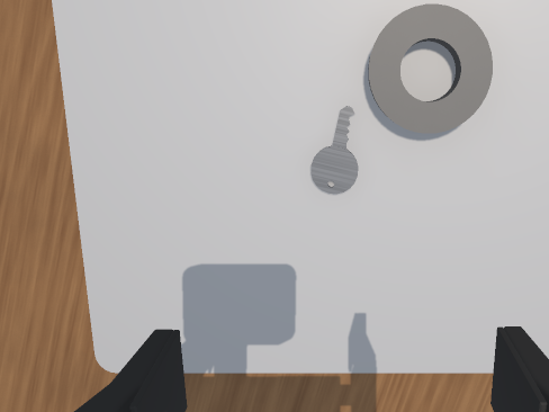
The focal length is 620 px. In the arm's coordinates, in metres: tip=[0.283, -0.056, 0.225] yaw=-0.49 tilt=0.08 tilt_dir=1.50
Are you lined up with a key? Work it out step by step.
Key: pixel (336, 160)
Spot straight below the gripper: (350, 198)
Offset right in the image ≈ -0.008 m
Offset up in the image ≈ 0.022 m
Image right, in the arm's axes = (cos(yaw), sin(yaw)) = (cos(-0.49), sin(-0.49)) = (0.882, -0.471)
Image up, in the arm's axes = (-sin(yaw), cos(yaw)) = (0.471, 0.882)
Move = offset right × image right + offset up × image up = -0.008 × (0.882, -0.471) + 0.022 × (0.471, 0.882) = (0.003, 0.023) m
New position = tip + move = (0.283, -0.056) + (0.003, 0.023) = (0.286, -0.033) m
Distance to move = √(0.003² + 0.023²) = 0.023 m
Lined up (within 0.02 m)? 0.023 ≥ 0.02, so no
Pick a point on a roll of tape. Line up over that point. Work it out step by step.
Roll of tape: pixel (464, 55)
Spot straight below the gripper: (350, 198)
Offset right in the image ≈ 0.059 m
Offset up in the image ≈ 0.078 m
Image right, in the arm's axes = (cos(yaw), sin(yaw)) = (cos(-0.49), sin(-0.49)) = (0.882, -0.471)
Image up, in the arm's axes = (-sin(yaw), cos(yaw)) = (0.471, 0.882)
Move = offset right × image right + offset up × image up = 0.059 × (0.882, -0.471) + 0.078 × (0.471, 0.882) = (0.089, 0.041) m
New position = tip + move = (0.283, -0.056) + (0.089, 0.041) = (0.372, -0.015) m
Distance to move = √(0.089² + 0.041²) = 0.098 m
Lined up before moving (within 0.02 m)? 0.098 ≥ 0.02, so no
